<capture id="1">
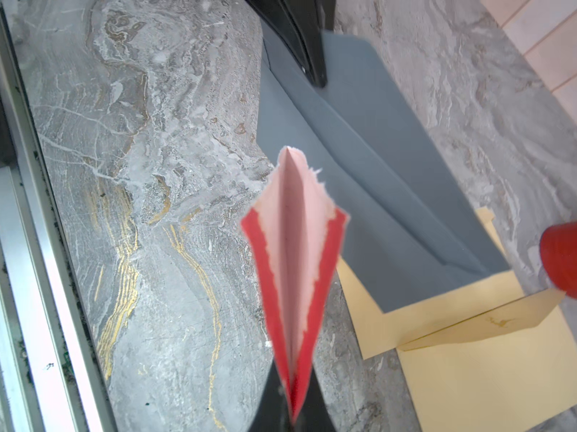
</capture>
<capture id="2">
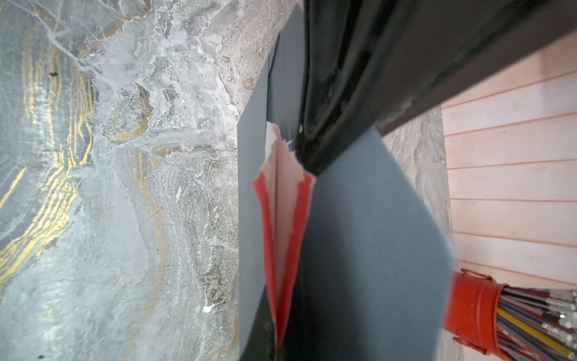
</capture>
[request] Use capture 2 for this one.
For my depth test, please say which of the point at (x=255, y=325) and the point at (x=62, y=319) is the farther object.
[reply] My answer is the point at (x=62, y=319).
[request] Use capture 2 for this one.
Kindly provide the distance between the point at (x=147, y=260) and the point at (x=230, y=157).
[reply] Just about 119 mm.
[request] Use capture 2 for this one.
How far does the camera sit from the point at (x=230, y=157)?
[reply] The depth is 223 mm.
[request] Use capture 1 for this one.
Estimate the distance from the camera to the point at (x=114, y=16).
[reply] Its depth is about 325 mm.
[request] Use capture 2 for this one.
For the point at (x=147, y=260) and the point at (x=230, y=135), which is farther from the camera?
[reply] I'd go with the point at (x=230, y=135).
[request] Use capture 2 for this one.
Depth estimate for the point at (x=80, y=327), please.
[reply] The depth is 156 mm.
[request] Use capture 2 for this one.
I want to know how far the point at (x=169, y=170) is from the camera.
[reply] Approximately 193 mm.
